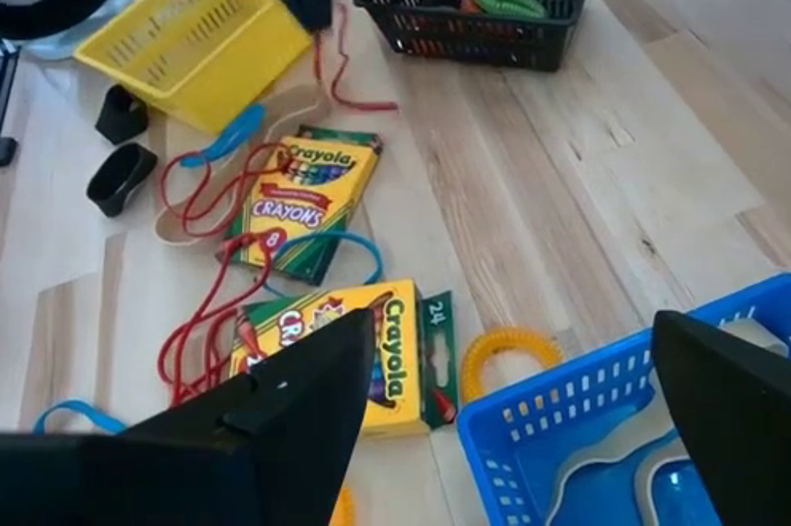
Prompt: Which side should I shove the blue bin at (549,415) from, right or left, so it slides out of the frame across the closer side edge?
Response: left

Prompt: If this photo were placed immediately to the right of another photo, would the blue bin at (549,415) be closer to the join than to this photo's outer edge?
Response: no

